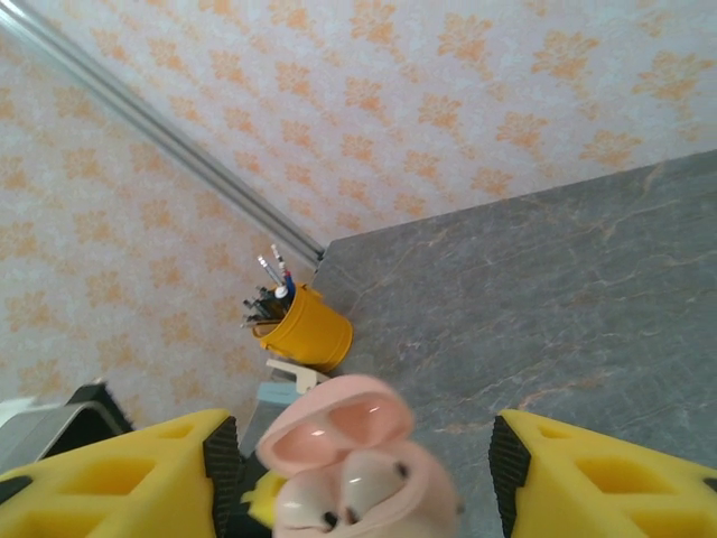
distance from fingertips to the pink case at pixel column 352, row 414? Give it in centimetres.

Estimated at 2.8 cm.

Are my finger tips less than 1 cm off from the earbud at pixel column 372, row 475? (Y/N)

N

